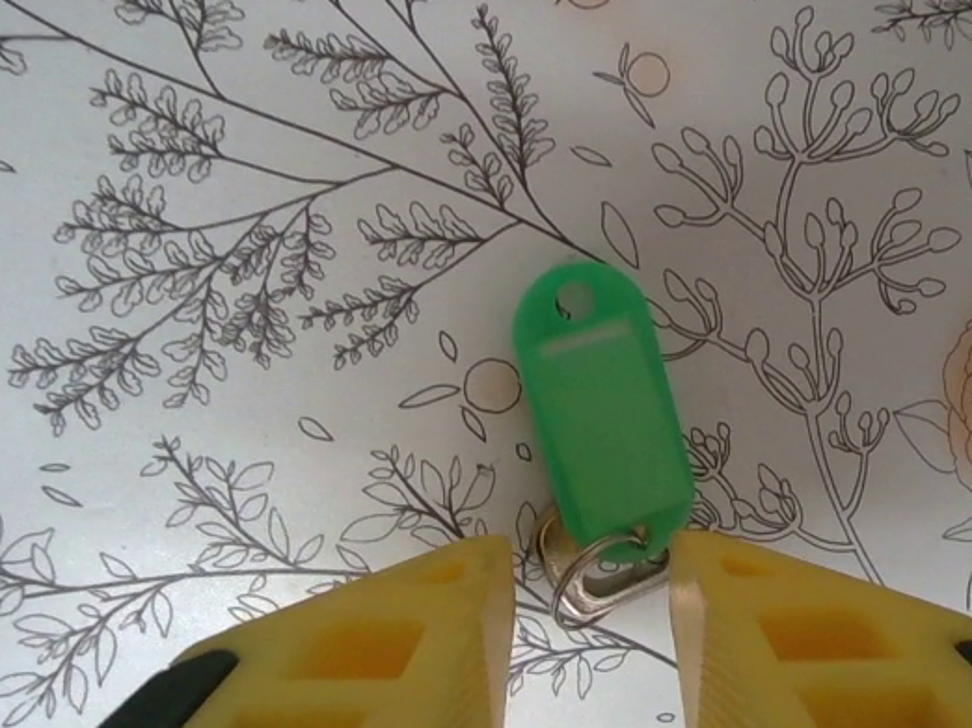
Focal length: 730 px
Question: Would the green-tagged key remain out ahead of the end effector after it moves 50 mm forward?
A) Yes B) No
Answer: B

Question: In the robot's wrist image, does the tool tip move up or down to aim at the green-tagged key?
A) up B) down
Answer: A

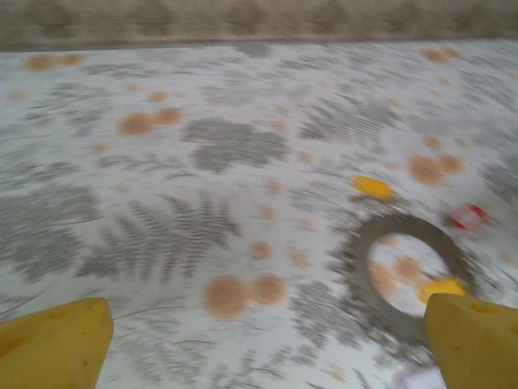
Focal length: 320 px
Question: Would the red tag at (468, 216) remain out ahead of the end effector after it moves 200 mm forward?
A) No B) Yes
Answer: B

